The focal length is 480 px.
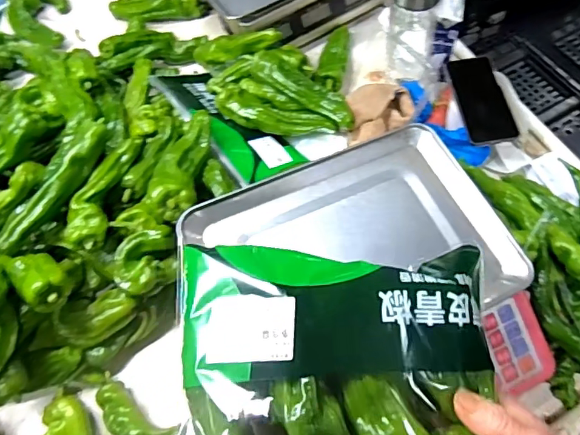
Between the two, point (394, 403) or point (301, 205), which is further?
point (301, 205)

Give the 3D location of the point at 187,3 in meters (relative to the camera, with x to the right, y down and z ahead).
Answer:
(-0.181, -0.385, 0.854)

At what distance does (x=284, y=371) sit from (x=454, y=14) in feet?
1.839

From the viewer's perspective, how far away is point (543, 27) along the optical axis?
0.943 metres

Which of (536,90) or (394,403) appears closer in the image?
(394,403)

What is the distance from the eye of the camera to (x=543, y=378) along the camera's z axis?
0.521 metres

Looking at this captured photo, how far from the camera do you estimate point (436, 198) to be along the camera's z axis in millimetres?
551

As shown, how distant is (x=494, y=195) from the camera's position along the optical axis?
2.010ft

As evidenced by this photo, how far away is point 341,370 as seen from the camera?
31.8 cm

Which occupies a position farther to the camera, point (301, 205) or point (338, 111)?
point (338, 111)

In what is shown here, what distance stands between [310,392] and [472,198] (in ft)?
1.078

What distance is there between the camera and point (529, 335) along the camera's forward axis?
518 mm

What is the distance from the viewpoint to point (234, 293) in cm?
34.9

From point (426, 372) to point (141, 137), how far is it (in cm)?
50.7

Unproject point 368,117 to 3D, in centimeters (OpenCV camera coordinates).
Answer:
(11.3, -14.3, 67.1)

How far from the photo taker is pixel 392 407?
0.312 m

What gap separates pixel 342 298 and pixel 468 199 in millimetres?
282

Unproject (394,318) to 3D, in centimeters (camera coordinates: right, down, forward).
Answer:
(7.1, 6.6, 32.5)

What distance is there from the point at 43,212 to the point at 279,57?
14.72 inches

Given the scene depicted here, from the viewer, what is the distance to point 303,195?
1.885 ft

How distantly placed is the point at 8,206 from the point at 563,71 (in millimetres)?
901

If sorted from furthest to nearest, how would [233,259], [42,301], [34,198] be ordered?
1. [34,198]
2. [42,301]
3. [233,259]

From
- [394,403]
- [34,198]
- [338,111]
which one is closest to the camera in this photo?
[394,403]
